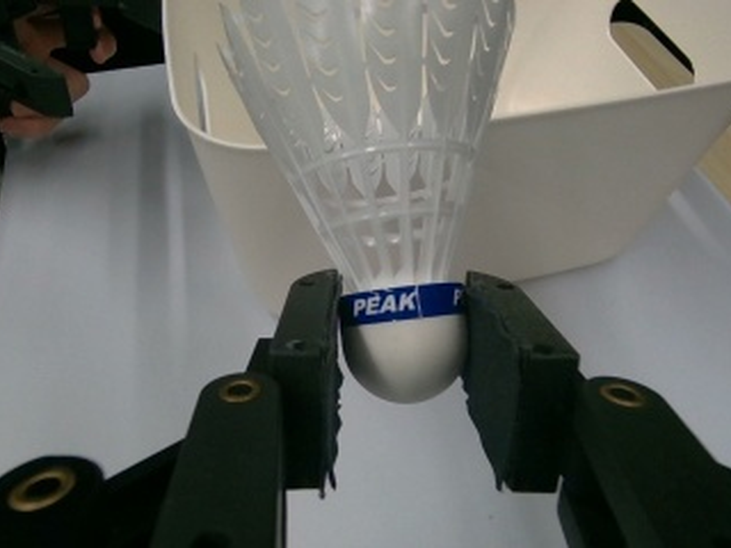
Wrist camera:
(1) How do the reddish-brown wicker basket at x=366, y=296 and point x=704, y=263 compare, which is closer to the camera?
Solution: I don't see the reddish-brown wicker basket anywhere in the frame.
(2) So how far away from us is the white shuttlecock at x=387, y=172 in this picture? Roughly is fine.
Solution: Roughly 9 centimetres.
(3) How far is point x=359, y=279 from where the picture was taken? Roughly is fine.
Solution: 9 centimetres from the camera.
(4) Is it more than 20 centimetres from the camera to point x=83, y=224?
Solution: Yep.
